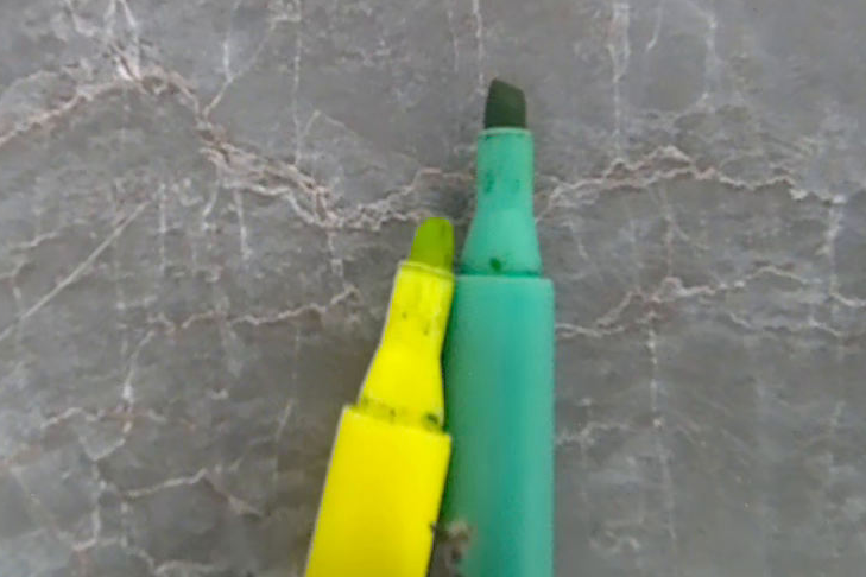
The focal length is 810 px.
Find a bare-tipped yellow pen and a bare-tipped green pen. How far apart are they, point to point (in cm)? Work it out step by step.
Bare-tipped yellow pen: at (381, 473), depth ≈ 10.1 cm
Bare-tipped green pen: at (506, 410), depth ≈ 10.5 cm
Gap in the image plane ≈ 1.8 cm
Depth gap = 10.5 - 10.1 = 0.4 cm
Distance = √(gap in the image plane² + depth gap²) = √(1.8² + 0.4²) = 1.8 cm
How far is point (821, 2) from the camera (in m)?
0.136
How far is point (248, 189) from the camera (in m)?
0.115
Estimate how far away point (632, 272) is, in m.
0.124
